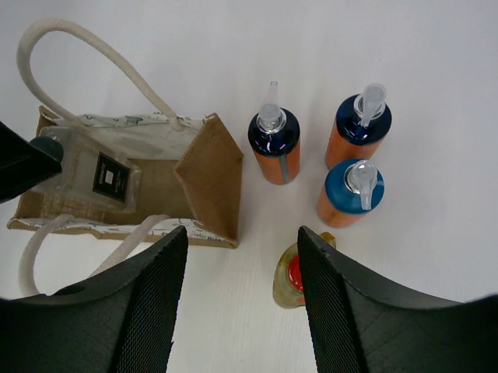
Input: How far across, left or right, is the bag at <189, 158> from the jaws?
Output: Left 5.7 cm.
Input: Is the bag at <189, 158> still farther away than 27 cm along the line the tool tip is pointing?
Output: Nope.
